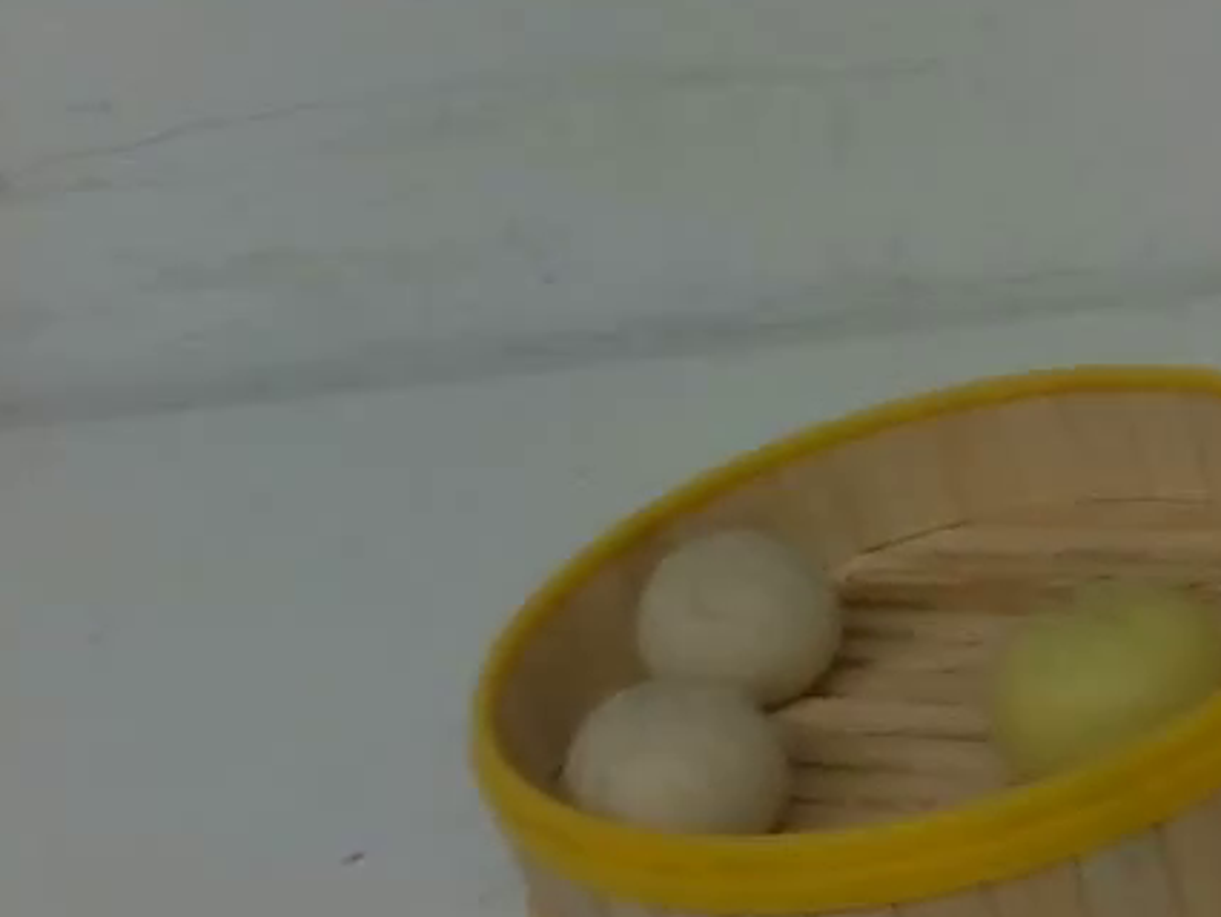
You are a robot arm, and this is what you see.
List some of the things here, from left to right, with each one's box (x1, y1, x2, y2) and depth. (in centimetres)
white ball: [562, 679, 791, 837]; 57.2 cm
white ball: [636, 530, 843, 705]; 62.8 cm

